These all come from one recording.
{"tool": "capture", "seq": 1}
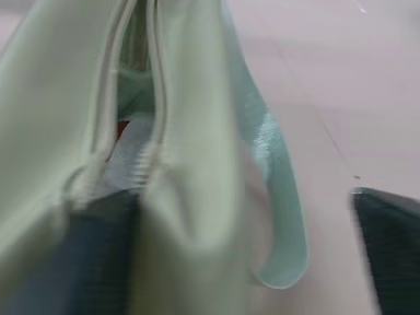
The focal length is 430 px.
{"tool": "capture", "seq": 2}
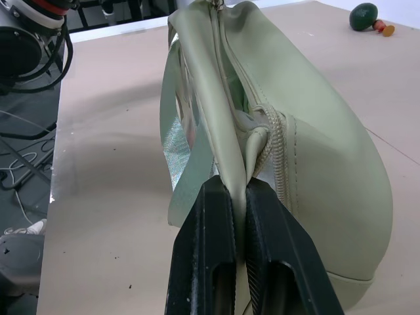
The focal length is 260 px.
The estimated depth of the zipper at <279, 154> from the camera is 9 cm.
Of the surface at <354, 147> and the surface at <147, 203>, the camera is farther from the surface at <147, 203>.
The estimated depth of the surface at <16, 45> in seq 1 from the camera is 13 cm.
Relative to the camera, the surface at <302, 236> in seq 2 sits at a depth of 6 cm.
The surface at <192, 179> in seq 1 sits 10 cm from the camera.
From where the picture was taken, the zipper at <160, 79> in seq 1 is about 13 cm away.
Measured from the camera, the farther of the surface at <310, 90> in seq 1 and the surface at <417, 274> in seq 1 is the surface at <310, 90> in seq 1.
